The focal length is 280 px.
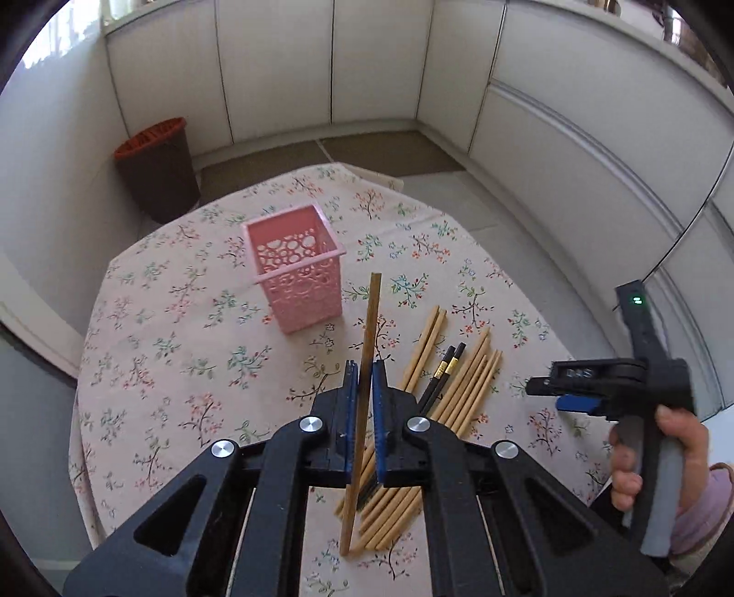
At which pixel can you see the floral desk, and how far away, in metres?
[184,367], 0.253 metres

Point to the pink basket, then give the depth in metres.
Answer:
[294,271], 0.216 metres

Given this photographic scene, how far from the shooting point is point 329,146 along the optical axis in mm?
1023

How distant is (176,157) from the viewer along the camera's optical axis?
0.623m

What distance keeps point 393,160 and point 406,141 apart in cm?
20.3

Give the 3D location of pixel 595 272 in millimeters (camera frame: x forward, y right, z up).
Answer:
(574, 612, 76)

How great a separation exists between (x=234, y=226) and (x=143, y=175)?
57.9cm

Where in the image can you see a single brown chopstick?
(367, 367)

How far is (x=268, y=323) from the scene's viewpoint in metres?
0.292

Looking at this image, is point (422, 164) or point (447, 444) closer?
point (447, 444)

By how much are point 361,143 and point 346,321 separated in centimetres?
101.3

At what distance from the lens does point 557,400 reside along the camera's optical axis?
254 millimetres

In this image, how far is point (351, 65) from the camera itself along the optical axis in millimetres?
791

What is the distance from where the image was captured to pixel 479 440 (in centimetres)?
23.4

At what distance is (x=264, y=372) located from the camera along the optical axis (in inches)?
10.30

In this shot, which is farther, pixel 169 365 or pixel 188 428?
pixel 169 365

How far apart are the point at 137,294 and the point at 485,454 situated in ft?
1.388

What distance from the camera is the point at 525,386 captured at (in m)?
0.247

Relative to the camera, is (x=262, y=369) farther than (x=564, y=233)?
No

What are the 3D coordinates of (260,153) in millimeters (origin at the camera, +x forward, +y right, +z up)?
(979, -434, 597)
